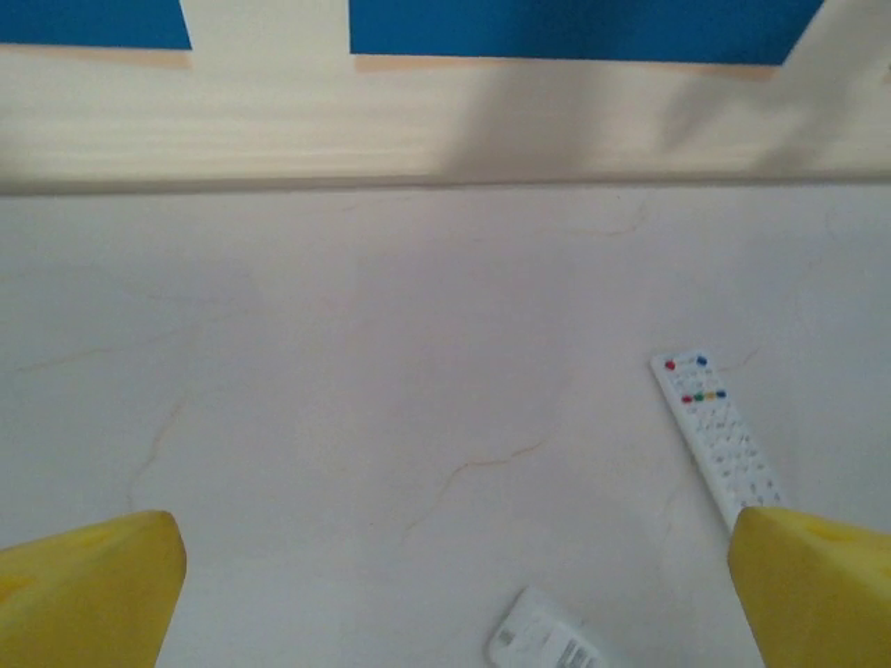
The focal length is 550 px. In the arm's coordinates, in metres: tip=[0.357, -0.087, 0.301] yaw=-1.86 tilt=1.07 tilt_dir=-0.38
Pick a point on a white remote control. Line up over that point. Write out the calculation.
White remote control: at (741, 480)
Where the gripper would land: (382, 665)
Gap right in the image ≈ 0.253 m
Gap up in the image ≈ 0.114 m
Image right, in the arm's axes = (cos(yaw), sin(yaw)) = (cos(-1.86), sin(-1.86)) = (-0.285, -0.958)
Image up, in the arm's axes = (-sin(yaw), cos(yaw)) = (0.958, -0.285)
Move = gap right × image right + gap up × image up = 0.253 × (-0.285, -0.958) + 0.114 × (0.958, -0.285) = (0.037, -0.275) m
Target = tip + move = (0.357, -0.087) + (0.037, -0.275) = (0.394, -0.362) m
Length of the move = √(0.037² + (-0.275)²) = 0.277 m
Lined up already (within 0.02 m)? 0.277 ≥ 0.02, so no
